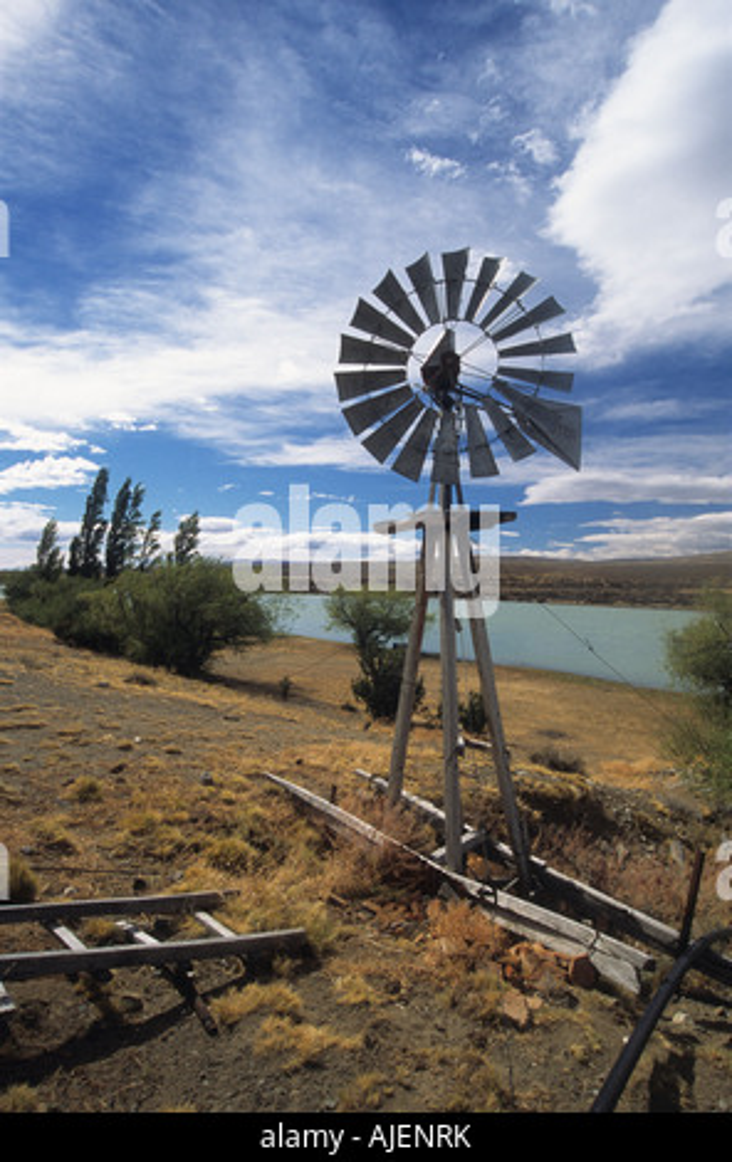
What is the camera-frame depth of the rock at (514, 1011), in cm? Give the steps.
Edges: (516, 991), (516, 1027)
True size across the view ≈ 24.4 cm
Apparent size = 1027 − 991 = 36 px
Focal length ≈ 620 px
Depth = focal length × true size ÷ apparent size = 620 × 24.4 ÷ 36 = 420.2 cm
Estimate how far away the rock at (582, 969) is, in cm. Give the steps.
Edges: (583, 953), (583, 988)
True size across the view ≈ 26.2 cm
Apparent size = 988 − 953 = 35 px
Depth = focal length × true size ÷ apparent size = 620 × 26.2 ÷ 35 = 464.1 cm
